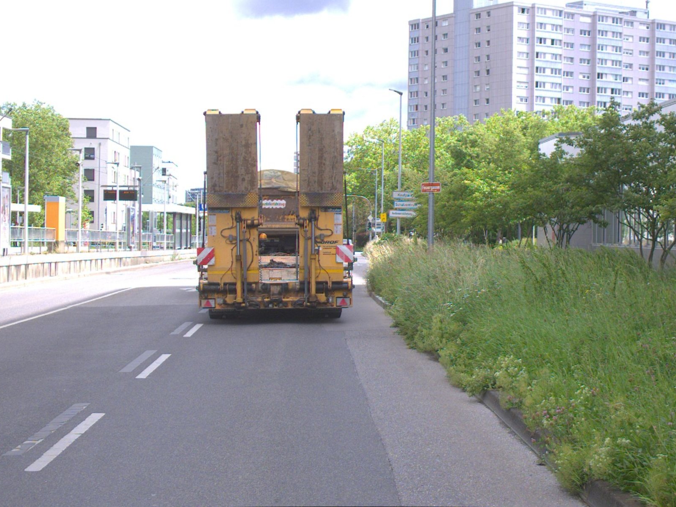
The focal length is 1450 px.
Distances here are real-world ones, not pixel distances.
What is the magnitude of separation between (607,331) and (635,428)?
5732 millimetres

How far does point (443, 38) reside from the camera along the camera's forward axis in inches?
1393

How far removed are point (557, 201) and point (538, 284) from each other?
754 inches

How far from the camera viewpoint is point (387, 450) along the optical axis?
10.3m

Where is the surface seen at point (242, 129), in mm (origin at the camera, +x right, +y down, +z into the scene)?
(-1517, -1955, 23008)

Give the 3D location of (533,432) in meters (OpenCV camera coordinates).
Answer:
(1.41, 1.29, 10.46)

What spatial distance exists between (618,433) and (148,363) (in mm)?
9652

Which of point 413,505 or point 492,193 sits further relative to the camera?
point 492,193

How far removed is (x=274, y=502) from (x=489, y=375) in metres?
4.86

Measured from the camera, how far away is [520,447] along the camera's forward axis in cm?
1020

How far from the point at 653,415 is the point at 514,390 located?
10.4 feet

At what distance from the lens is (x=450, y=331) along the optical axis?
16473mm

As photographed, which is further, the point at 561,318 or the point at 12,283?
the point at 12,283

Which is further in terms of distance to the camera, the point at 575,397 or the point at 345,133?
the point at 345,133

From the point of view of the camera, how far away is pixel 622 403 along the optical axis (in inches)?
357

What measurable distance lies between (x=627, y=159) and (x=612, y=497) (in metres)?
19.9

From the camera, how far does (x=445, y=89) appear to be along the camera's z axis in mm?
35318

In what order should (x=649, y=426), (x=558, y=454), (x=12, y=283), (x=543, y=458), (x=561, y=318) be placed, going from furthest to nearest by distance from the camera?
(x=12, y=283) > (x=561, y=318) > (x=543, y=458) > (x=558, y=454) > (x=649, y=426)

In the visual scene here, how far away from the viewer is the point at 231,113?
23.1 meters

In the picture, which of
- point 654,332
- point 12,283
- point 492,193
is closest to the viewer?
point 654,332

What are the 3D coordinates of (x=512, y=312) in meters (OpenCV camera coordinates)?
(1.81, 0.61, 14.97)

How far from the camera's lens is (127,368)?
1651 centimetres

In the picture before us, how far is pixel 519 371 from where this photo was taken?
12461mm
